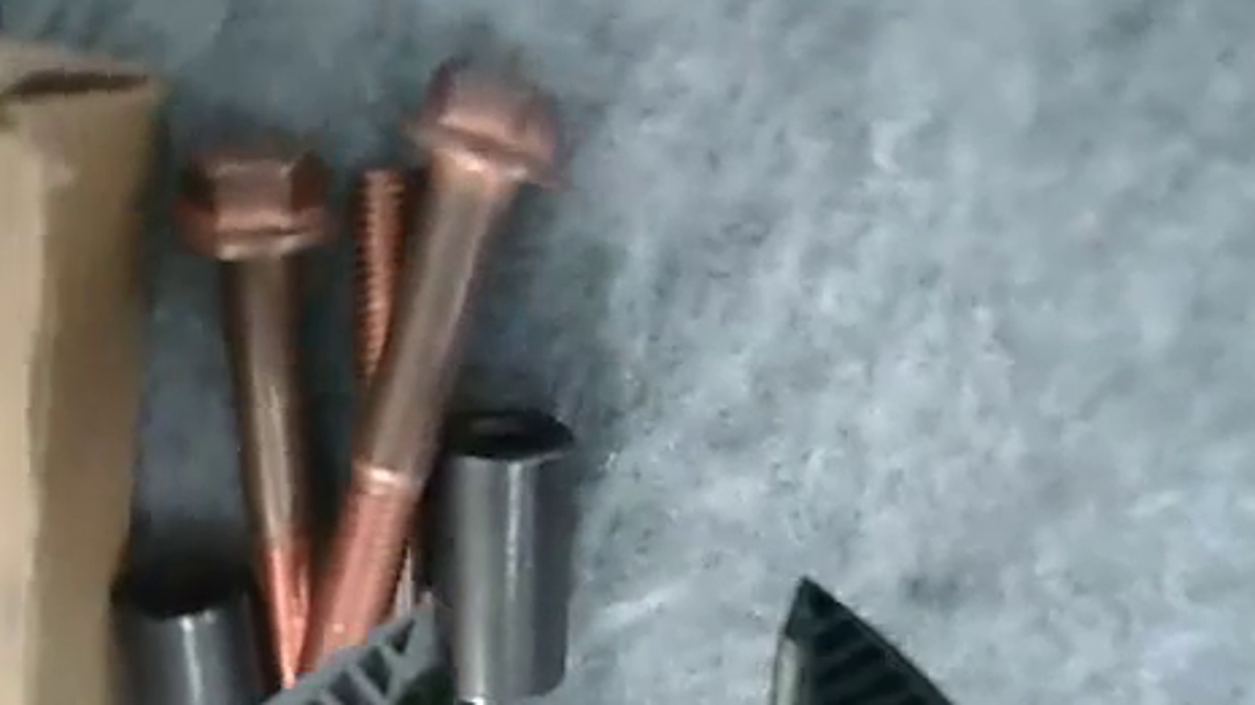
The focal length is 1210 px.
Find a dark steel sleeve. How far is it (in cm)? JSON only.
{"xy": [503, 492], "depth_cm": 14.3}
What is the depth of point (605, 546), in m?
0.155
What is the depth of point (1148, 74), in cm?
13.0
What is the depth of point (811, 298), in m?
0.140
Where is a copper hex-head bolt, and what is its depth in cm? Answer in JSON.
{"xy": [249, 209], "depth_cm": 13.3}
